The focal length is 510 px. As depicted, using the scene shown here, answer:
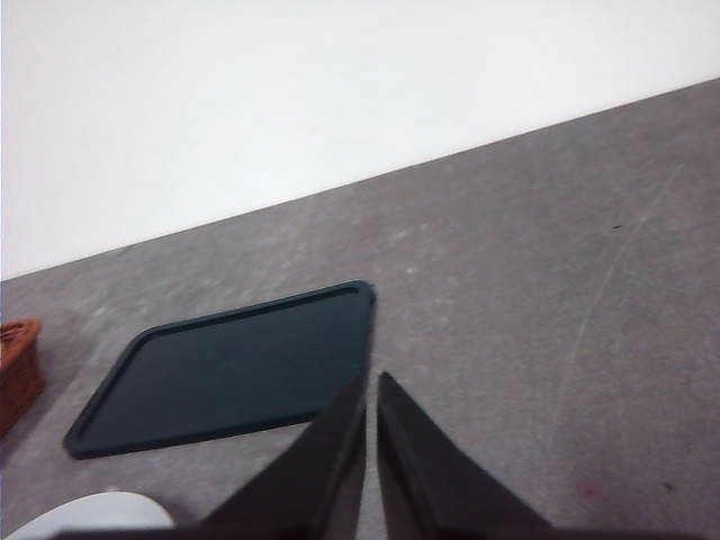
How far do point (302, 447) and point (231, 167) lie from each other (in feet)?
2.345

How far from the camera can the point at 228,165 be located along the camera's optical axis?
75.0 cm

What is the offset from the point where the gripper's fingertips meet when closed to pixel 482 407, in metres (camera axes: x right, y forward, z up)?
(0.073, 0.209, -0.061)

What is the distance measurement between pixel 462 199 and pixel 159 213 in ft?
1.597

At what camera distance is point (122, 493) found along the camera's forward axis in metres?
0.345

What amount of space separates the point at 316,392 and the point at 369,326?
81mm

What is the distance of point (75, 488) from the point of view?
0.389m

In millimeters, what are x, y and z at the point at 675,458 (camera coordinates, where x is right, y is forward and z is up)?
(160, 266, -99)

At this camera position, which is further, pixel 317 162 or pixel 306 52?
pixel 317 162

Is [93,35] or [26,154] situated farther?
[26,154]

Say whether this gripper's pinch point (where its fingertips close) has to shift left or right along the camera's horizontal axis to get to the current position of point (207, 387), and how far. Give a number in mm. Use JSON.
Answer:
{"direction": "left", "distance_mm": 139}

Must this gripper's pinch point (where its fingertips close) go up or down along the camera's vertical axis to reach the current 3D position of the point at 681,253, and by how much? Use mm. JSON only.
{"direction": "up", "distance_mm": 41}

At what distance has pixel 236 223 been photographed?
0.757 metres

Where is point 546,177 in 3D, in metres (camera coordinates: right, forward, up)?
(0.199, 0.571, 0.103)

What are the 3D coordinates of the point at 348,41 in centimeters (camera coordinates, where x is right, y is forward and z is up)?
(-2.7, 65.1, 29.1)

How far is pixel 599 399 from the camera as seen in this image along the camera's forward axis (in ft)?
1.017

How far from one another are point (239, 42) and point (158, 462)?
0.521 meters

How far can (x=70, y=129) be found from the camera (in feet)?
2.429

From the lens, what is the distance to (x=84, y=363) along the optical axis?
544 mm

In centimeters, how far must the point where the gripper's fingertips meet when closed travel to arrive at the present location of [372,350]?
29.3

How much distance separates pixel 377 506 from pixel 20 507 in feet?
0.960

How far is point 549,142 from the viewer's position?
64.3cm

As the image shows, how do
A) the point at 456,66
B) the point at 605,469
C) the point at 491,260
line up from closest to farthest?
the point at 605,469, the point at 491,260, the point at 456,66

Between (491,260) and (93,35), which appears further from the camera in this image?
(93,35)

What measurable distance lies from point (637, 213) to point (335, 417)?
0.443 metres

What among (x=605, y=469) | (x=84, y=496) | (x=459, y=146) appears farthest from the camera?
(x=459, y=146)

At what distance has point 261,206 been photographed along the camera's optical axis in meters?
0.781
